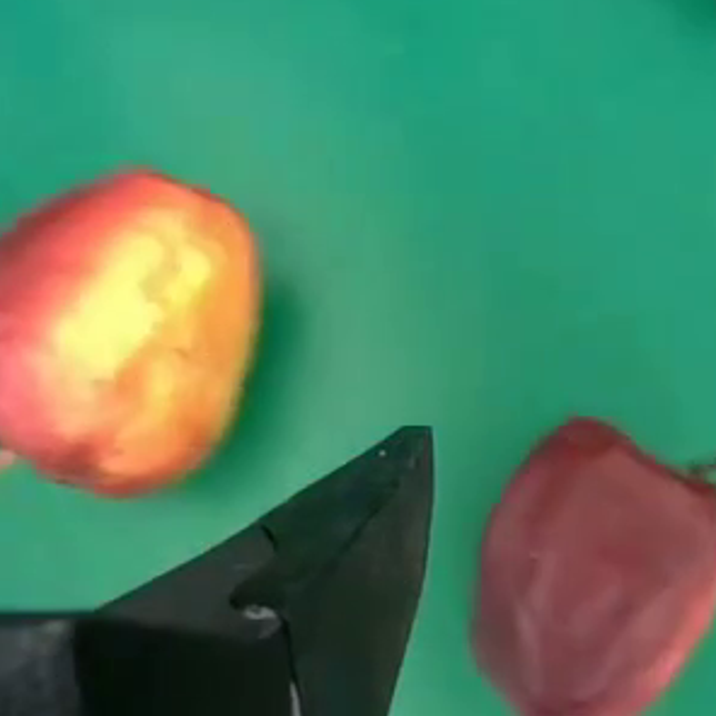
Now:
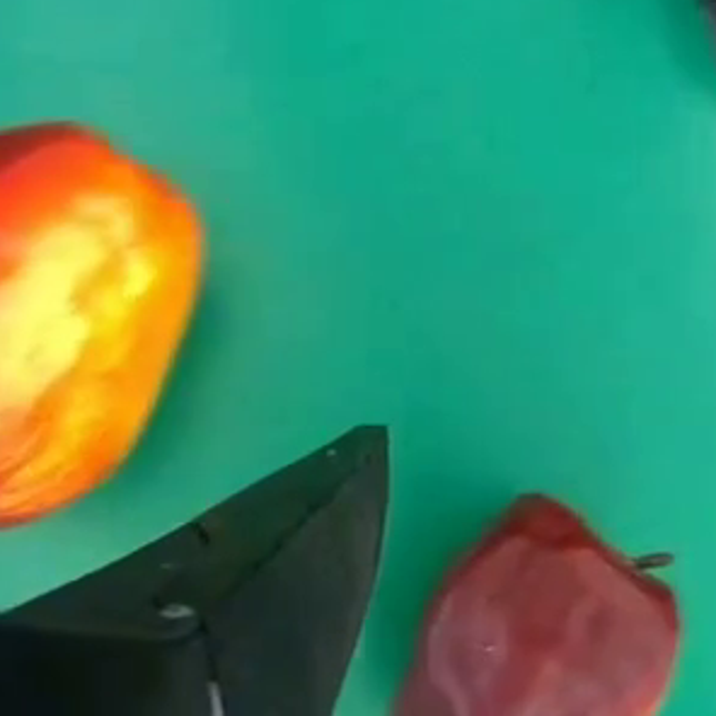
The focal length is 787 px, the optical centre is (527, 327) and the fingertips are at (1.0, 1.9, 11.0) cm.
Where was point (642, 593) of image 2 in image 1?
[686, 494]
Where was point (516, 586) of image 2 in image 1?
[560, 499]
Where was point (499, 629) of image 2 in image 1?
[548, 539]
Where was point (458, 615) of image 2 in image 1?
[511, 532]
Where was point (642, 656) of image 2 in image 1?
[690, 550]
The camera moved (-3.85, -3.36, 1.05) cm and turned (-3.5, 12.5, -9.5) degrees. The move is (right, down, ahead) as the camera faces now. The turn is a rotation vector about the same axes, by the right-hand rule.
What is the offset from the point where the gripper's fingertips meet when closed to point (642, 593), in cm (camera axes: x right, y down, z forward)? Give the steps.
In image 1: (686, 494)
Lens distortion: small
Corrected for the turn = (686, 494) rotated by (3.5, -12.5, 9.5) degrees = (487, 451)
Disparity in x = 487 - 642 = -155 px
Pixels from centre = 487 - 527 = -40 px
Depth = (focal length * move right - pixels from centre * move ahead) / disparity = (787 * (-3.85) - (-40) * 1.05) / (-155) = (-3029.95 - (-42)) / (-155) = -2987.95 / (-155) = 19.3 cm
Right of the camera = (x - centre x) * depth / focal length = (642 - 527) * 19.3 / 787 = 2.8 cm
Down from the camera = (y - centre y) * depth / focal length = (593 - 327) * 19.3 / 787 = 6.5 cm
Offset = (right, down, depth) - fingertips = (2.8, 6.5, 19.3) - (1.0, 1.9, 11.0) = (1.8, 4.6, 8.3) cm
Is that point where the fingertips would close? no
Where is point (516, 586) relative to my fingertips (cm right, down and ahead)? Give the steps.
In image 1: (560, 499)
Lens distortion: small
Corrected for the turn = (560, 499) rotated by (3.5, -12.5, 9.5) degrees = (363, 441)
Disparity in x = 363 - 516 = -153 px
Pixels from centre = 363 - 527 = -164 px
Depth = (focal length * move right - pixels from centre * move ahead) / disparity = (787 * (-3.85) - (-164) * 1.05) / (-153) = (-3029.95 - (-172.2)) / (-153) = -2857.75 / (-153) = 18.7 cm
Right of the camera = (x - centre x) * depth / focal length = (516 - 527) * 18.7 / 787 = -0.3 cm
Down from the camera = (y - centre y) * depth / focal length = (586 - 327) * 18.7 / 787 = 6.2 cm
Offset = (right, down, depth) - fingertips = (-0.3, 6.2, 18.7) - (1.0, 1.9, 11.0) = (-1.3, 4.3, 7.7) cm
Is that point where the fingertips would close? no
